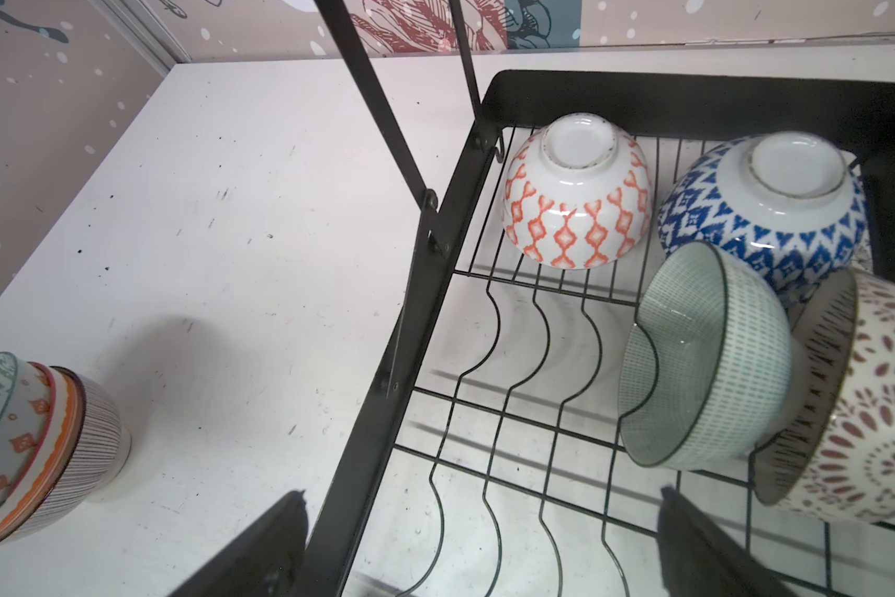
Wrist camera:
### left or right: which way must the brown floral bowl at pixel (867, 450) shift to be centred horizontally in the frame?
A. left
B. right
A

### If the robot picked up the brown floral bowl at pixel (867, 450) and set it down at the dish rack at pixel (487, 518), would the object move farther from the camera or closer to the camera?
A. closer
B. farther
B

### Horizontally in the image, is the brown floral bowl at pixel (867, 450) on the left or the right of the dish rack at pixel (487, 518)?
A. right
B. left
A

